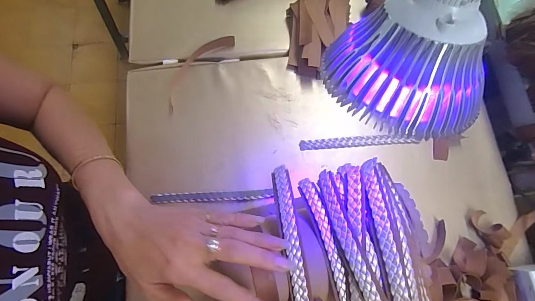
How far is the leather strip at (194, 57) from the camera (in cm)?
44.6
